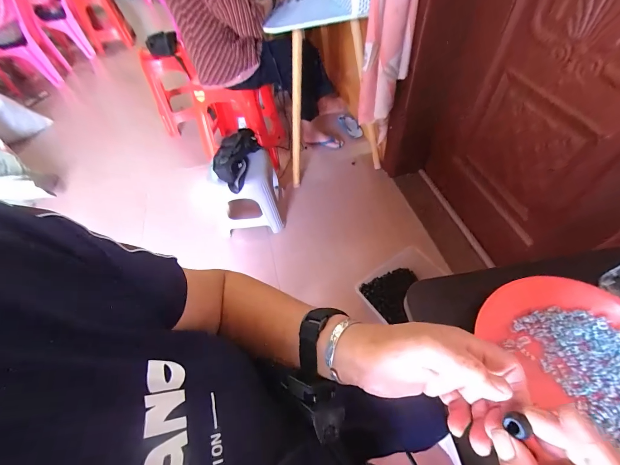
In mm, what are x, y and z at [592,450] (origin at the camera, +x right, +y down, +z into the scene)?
(146, 113, 149)

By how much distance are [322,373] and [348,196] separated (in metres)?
1.569

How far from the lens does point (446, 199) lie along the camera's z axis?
5.157 ft

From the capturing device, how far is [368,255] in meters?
1.819

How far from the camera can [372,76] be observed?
117.1cm

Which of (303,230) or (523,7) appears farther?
(303,230)

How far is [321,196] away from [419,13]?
3.326ft

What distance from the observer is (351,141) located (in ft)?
5.707

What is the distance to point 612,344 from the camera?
305 mm

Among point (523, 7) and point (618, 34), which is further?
point (523, 7)

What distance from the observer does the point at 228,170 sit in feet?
3.890

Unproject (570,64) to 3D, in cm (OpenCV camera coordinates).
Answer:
(66.0, -42.7, 72.9)

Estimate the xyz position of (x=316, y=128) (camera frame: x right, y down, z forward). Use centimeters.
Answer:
(4.5, -71.8, 198.5)

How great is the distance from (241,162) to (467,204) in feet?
3.766

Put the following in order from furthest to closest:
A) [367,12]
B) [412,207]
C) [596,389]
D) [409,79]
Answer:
[412,207], [409,79], [367,12], [596,389]

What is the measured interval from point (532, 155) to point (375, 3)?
72.1cm

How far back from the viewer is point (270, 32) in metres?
1.057

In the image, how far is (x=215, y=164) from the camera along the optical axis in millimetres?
1161

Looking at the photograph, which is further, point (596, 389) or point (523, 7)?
point (523, 7)

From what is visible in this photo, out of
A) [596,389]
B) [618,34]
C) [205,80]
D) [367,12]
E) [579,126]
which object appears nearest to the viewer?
[596,389]

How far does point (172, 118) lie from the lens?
187.4 cm

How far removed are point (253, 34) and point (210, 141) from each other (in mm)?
767

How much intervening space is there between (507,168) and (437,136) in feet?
1.455
